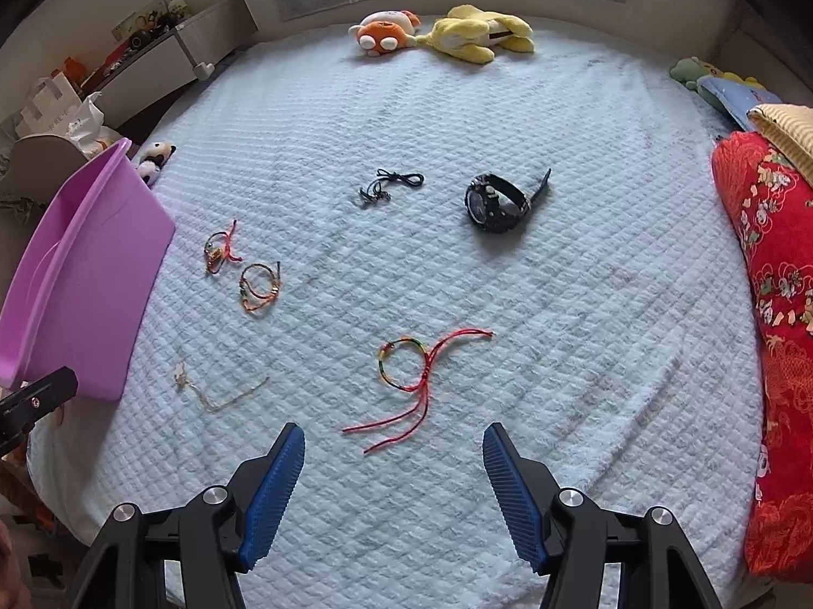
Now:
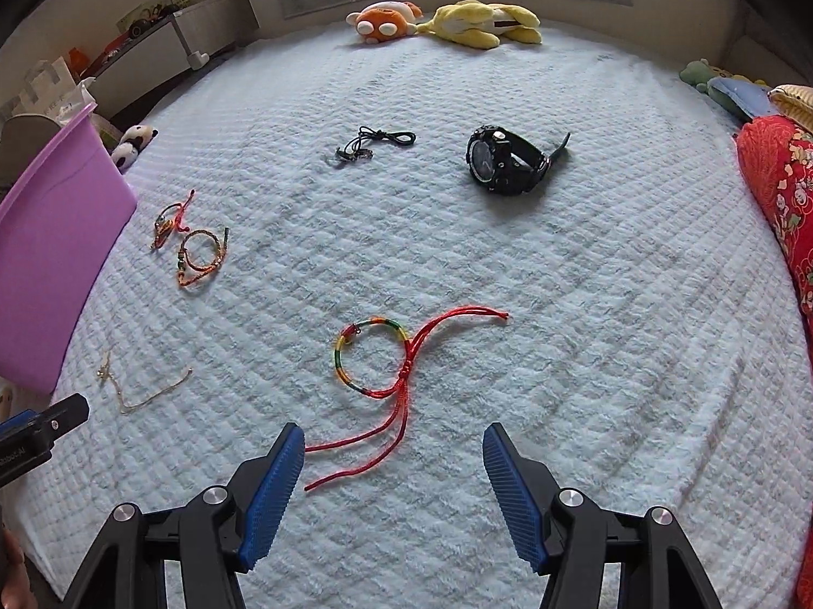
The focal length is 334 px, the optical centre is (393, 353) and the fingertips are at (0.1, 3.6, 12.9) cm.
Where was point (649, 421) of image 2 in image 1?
[590, 404]
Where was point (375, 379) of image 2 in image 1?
[406, 378]
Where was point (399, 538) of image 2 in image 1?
[425, 480]
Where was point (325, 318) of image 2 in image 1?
[368, 337]
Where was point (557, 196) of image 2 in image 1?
[535, 232]
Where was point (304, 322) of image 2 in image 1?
[353, 340]
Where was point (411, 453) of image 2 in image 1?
[431, 425]
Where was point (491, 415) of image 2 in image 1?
[481, 400]
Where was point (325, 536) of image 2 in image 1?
[378, 482]
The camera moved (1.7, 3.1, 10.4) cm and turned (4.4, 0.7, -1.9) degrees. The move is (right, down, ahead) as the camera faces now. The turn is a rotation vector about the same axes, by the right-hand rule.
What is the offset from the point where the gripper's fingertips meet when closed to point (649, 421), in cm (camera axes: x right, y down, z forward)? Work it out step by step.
Same point in image 1: (590, 404)
Lens distortion: too large to triangulate
Depth by eye: about 15.7 cm
Right of the camera: about 15.7 cm
Down from the camera: about 4.2 cm
From the fingertips = (right, down, depth) - fingertips = (15.7, 4.2, 15.7) - (0.1, 3.6, 12.9) = (15.6, 0.6, 2.8) cm
Would closing now pinch that exact spot? no
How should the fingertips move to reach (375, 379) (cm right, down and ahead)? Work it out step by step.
Same point in image 1: (406, 378)
Lens distortion: small
Corrected for the turn = (406, 378) rotated by (-4.4, -0.7, 1.9) degrees = (401, 404)
Shift in x = 401 - 375 = 26 px
Pixels from centre = 401 - 393 = 8 px
Depth = (focal length * move right - pixels from centre * move ahead) / shift = (334 * 1.7 - 8 * 10.4) / 26 = (567.8 - 83.2) / 26 = 484.6 / 26 = 18.6 cm
Right of the camera = (x - centre x) * depth / focal length = (375 - 393) * 18.6 / 334 = -1.0 cm
Down from the camera = (y - centre y) * depth / focal length = (379 - 353) * 18.6 / 334 = 1.4 cm
From the fingertips = (right, down, depth) - fingertips = (-1.0, 1.4, 18.6) - (0.1, 3.6, 12.9) = (-1.1, -2.2, 5.7) cm
Would closing now pinch that exact spot? no
